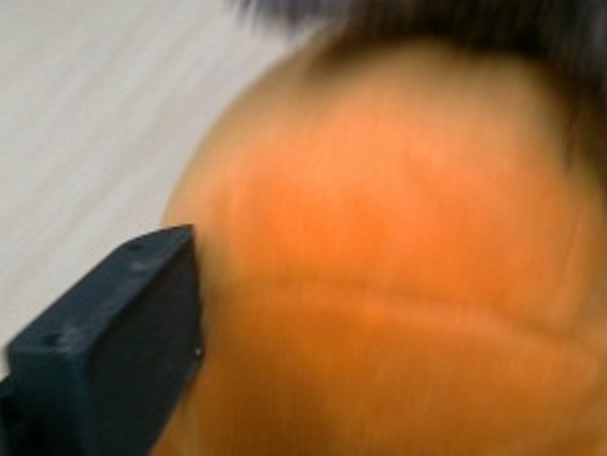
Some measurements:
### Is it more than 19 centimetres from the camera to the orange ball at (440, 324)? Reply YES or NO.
NO

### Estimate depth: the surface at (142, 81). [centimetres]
30.3 centimetres

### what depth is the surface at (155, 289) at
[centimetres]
7.8 centimetres

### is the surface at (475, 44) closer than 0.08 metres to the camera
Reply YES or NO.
NO

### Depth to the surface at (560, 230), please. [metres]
0.077 metres

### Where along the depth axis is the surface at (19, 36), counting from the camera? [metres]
0.364 metres

